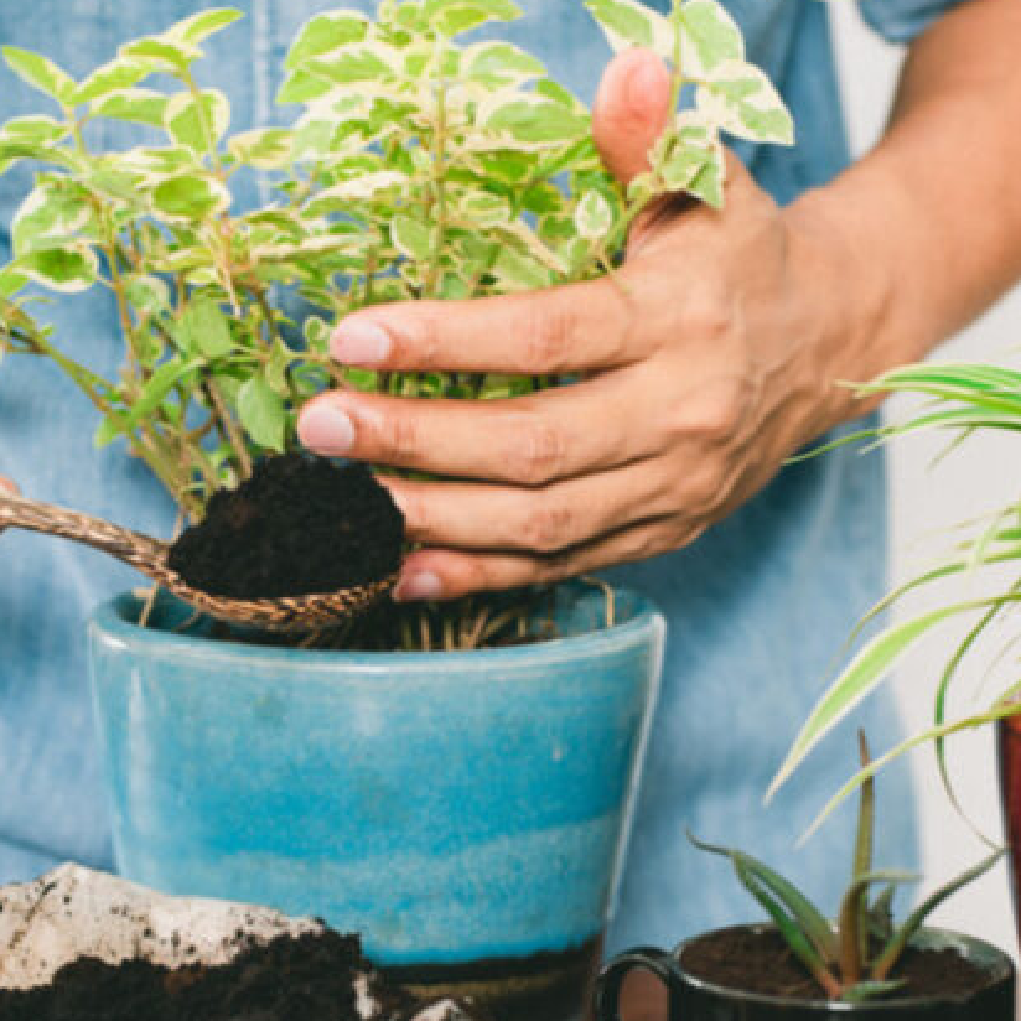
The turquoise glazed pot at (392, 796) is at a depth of 79.5 cm.
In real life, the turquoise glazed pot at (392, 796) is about 15.3 cm long.
